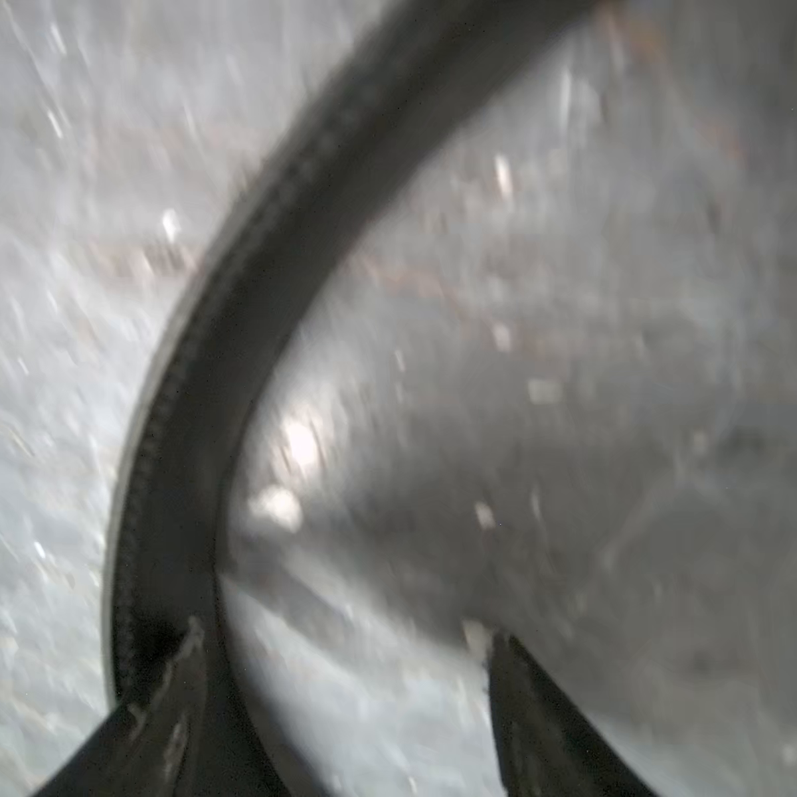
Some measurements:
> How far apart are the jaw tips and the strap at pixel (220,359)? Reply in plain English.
Around 6.5 centimeters to the strap at pixel (220,359).
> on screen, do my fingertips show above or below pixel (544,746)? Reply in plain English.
In the shot, the fingertips are above pixel (544,746).
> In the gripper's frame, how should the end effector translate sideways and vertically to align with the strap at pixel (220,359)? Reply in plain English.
It's 2.9 centimeters to the left and 5.3 centimeters up in the gripper's frame.
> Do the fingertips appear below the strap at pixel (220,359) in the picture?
Yes.
